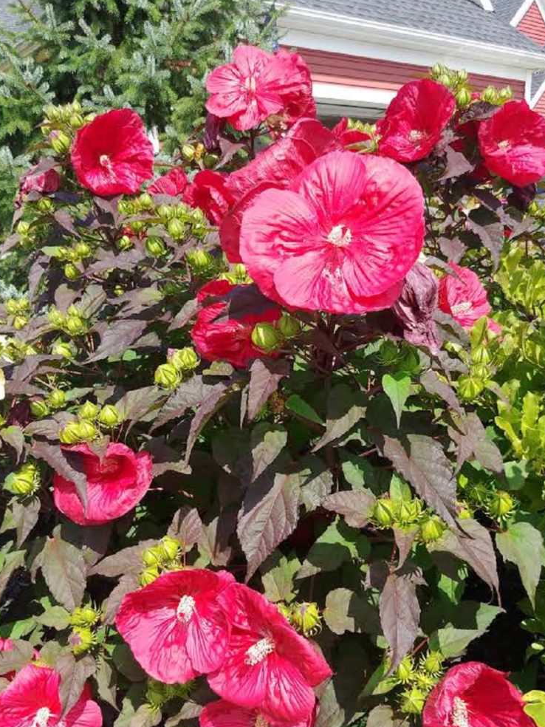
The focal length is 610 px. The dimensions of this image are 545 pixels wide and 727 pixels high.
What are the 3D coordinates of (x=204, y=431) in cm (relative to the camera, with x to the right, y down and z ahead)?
(-17, 17, 152)

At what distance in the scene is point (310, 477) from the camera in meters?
1.15

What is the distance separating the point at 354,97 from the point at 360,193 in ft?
28.6

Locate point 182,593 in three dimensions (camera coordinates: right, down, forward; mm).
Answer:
(-162, 417, 1102)

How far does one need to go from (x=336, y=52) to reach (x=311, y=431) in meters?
8.27

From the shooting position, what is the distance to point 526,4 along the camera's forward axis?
51.7 ft

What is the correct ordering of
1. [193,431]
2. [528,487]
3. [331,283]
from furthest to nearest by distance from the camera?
[528,487], [193,431], [331,283]

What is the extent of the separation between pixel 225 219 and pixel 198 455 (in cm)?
63

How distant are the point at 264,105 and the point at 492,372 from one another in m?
0.88

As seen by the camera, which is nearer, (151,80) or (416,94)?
(416,94)

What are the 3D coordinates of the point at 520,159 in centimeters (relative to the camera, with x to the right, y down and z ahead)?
(63, -52, 154)

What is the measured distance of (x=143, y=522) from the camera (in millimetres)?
1483

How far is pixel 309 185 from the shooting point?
0.90 meters

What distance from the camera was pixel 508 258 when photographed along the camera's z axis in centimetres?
174

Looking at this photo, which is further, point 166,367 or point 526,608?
point 526,608

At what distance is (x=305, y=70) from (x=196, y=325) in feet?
2.69

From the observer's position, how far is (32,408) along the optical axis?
133 cm

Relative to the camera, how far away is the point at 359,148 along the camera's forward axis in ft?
3.84

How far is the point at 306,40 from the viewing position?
7.88 metres

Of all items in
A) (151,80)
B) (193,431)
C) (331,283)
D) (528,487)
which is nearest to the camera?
(331,283)

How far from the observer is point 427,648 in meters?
1.25

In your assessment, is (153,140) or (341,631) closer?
(341,631)

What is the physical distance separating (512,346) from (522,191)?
1.88ft
